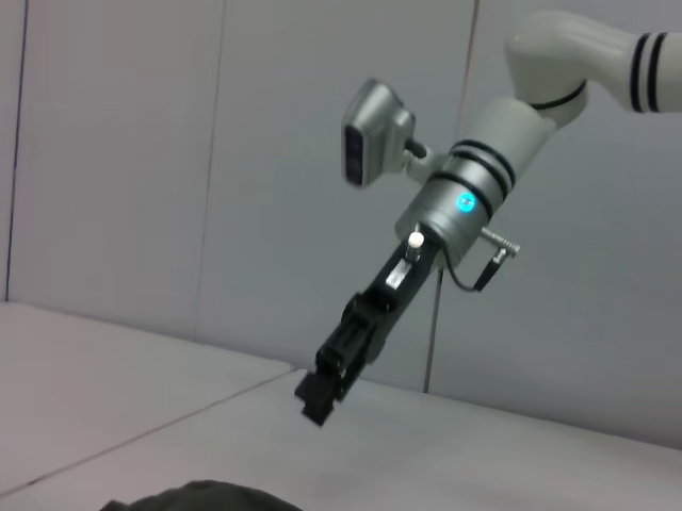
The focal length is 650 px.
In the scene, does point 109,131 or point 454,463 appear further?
point 109,131

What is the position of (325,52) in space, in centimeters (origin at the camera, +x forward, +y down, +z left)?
(81.5, -25.8, 1.0)

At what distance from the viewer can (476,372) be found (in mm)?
795

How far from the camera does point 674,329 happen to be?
2.319 feet

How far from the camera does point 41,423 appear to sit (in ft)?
2.01

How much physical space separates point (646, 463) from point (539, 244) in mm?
253

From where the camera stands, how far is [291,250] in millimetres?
876

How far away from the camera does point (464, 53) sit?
75.1 centimetres

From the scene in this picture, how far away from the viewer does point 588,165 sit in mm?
721

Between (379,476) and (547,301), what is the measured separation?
0.31m

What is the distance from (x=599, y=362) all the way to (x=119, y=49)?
0.76 metres

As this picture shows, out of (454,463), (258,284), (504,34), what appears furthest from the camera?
(258,284)

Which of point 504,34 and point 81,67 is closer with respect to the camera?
point 504,34

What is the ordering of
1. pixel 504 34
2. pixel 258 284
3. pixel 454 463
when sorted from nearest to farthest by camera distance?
pixel 454 463 → pixel 504 34 → pixel 258 284

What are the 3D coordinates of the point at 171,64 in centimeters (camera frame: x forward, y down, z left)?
(90.2, -26.9, 22.4)

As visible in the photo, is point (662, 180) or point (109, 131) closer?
point (662, 180)

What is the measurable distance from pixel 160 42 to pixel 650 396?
0.76 meters

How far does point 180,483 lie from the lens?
516mm

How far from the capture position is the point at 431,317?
0.81 metres

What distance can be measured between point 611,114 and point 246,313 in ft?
1.73

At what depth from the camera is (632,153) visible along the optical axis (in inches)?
27.68

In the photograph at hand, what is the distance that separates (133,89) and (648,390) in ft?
2.52

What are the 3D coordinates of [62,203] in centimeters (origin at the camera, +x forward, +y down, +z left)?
(101.0, -8.5, 41.8)
